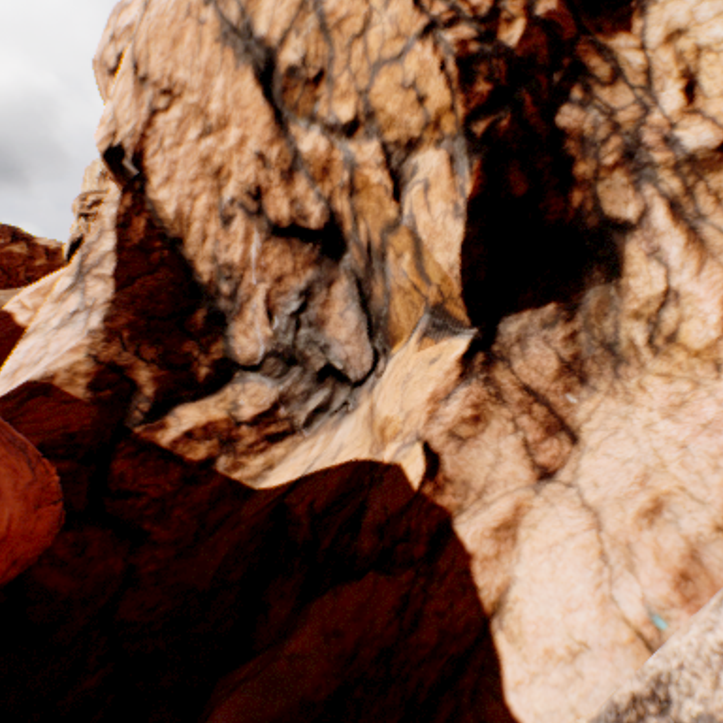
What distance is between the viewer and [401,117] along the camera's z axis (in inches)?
469

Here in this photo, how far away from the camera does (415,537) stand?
8006 millimetres

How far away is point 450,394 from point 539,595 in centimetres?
377

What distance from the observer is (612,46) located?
11.0m

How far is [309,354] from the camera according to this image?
15.1m

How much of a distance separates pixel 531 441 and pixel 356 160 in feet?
23.6

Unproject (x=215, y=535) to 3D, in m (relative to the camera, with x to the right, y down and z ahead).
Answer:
(-2.71, 3.32, 12.01)

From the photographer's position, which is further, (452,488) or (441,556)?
(452,488)

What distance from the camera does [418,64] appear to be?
11.5m

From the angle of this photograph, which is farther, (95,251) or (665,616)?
(95,251)

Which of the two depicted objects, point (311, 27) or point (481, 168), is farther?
point (311, 27)

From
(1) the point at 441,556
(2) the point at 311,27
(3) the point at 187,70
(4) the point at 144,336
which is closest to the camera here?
(1) the point at 441,556

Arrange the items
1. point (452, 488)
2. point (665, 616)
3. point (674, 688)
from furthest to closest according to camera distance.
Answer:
point (452, 488) > point (665, 616) > point (674, 688)

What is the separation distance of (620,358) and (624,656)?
5.47 meters

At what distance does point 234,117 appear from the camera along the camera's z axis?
51.3ft

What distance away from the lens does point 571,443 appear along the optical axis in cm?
921

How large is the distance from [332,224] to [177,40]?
7634 millimetres

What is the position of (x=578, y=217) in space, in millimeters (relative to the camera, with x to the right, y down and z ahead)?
(4085, -2693, 10790)

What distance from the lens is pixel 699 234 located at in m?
9.37

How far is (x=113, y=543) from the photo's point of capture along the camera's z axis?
11.8 meters

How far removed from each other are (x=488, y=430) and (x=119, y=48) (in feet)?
66.8

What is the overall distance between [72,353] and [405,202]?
27.8ft

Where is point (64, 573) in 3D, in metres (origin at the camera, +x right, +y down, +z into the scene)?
(-5.05, 3.66, 11.22)
